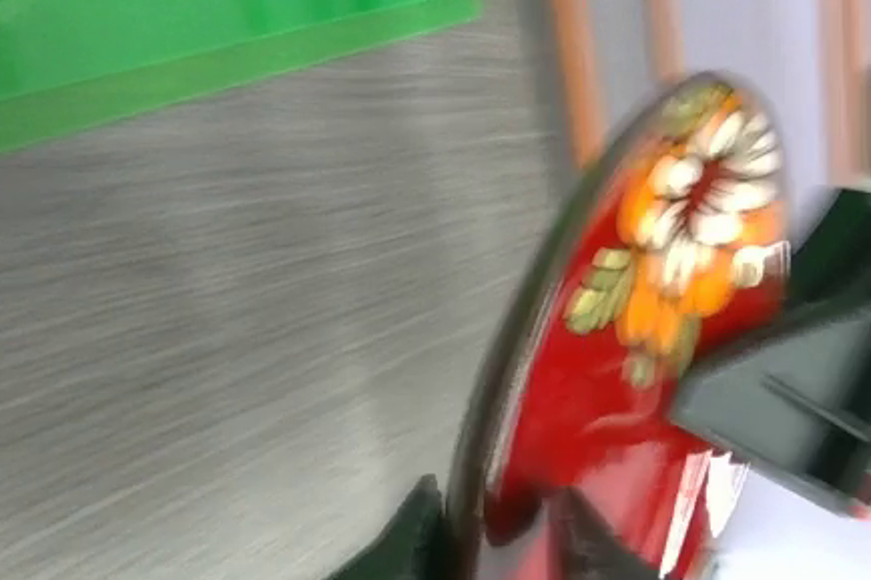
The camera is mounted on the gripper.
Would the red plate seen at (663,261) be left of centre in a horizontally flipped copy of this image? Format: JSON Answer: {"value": "yes"}
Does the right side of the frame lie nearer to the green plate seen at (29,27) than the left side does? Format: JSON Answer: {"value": "no"}
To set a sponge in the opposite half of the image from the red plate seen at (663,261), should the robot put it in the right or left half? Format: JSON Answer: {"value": "left"}
